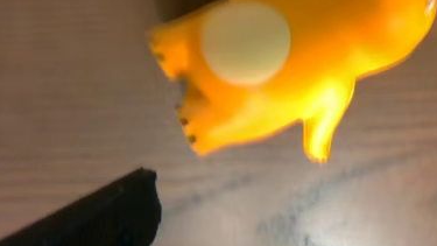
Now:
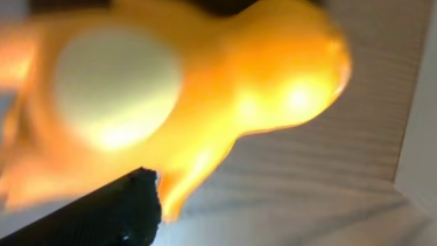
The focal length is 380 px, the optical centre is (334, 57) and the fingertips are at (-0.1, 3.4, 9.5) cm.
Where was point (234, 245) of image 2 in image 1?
[392, 203]
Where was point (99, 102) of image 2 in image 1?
[237, 59]
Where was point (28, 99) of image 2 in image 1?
[192, 74]
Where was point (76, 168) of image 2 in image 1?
[235, 111]
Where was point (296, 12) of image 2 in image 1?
out of view
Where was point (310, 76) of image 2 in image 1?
[400, 3]
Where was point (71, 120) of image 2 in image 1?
[222, 74]
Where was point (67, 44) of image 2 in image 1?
[205, 27]
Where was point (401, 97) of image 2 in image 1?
out of view
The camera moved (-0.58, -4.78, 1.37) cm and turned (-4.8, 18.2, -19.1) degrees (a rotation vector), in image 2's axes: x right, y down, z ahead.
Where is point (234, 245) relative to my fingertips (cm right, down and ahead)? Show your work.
Match in image 1: (392, 203)
Lens distortion: small
Without the rotation = (392, 203) rotated by (4.8, -18.2, 19.1) degrees = (227, 161)
Parallax in y = 161 − 245 = -84 px
Pixels from centre = 161 − 57 = 104 px
Depth = (focal length × move down − pixels from centre × move ahead) ÷ parallax = (380 × (-4.78) − 104 × 1.37) ÷ (-84) = (-1816.4 − 142.48) ÷ (-84) = -1958.88 ÷ (-84) = 23.3 cm
Right of the camera = (x − centre x) × depth ÷ focal length = (234 − 334) × 23.3 ÷ 380 = -6.1 cm
Down from the camera = (y − centre y) × depth ÷ focal length = (245 − 57) × 23.3 ÷ 380 = 11.5 cm
Offset = (right, down, depth) − fingertips = (-6.1, 11.5, 23.3) − (-0.1, 3.4, 9.5) = (-6.0, 8.1, 13.8) cm
Is that point where the fingertips would close? no
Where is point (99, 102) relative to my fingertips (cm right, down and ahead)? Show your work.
Match in image 1: (237, 59)
Lens distortion: small
Without the rotation = (237, 59) rotated by (4.8, -18.2, 19.1) degrees = (104, -34)
Parallax in y = -34 − 102 = -136 px
Pixels from centre = -34 − 57 = -91 px
Depth = (focal length × move down − pixels from centre × move ahead) ÷ parallax = (380 × (-4.78) − (-91) × 1.37) ÷ (-136) = (-1816.4 − (-124.67)) ÷ (-136) = -1691.73 ÷ (-136) = 12.4 cm
Right of the camera = (x − centre x) × depth ÷ focal length = (99 − 334) × 12.4 ÷ 380 = -7.7 cm
Down from the camera = (y − centre y) × depth ÷ focal length = (102 − 57) × 12.4 ÷ 380 = 1.5 cm
Offset = (right, down, depth) − fingertips = (-7.7, 1.5, 12.4) − (-0.1, 3.4, 9.5) = (-7.6, -1.9, 2.9) cm
Is that point where the fingertips would close? no
